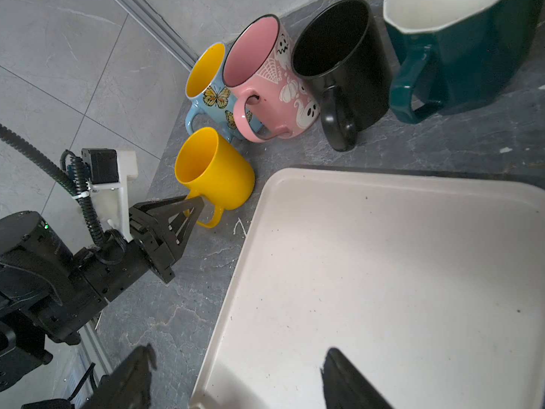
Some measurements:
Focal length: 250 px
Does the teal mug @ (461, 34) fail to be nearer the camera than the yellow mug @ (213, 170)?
No
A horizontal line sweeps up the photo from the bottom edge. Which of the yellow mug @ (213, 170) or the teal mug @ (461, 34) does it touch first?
The yellow mug
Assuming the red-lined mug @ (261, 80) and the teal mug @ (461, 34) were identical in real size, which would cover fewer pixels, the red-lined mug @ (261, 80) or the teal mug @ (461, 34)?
The red-lined mug
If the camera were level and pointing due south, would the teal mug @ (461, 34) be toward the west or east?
West
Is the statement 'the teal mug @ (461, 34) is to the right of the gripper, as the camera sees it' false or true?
True
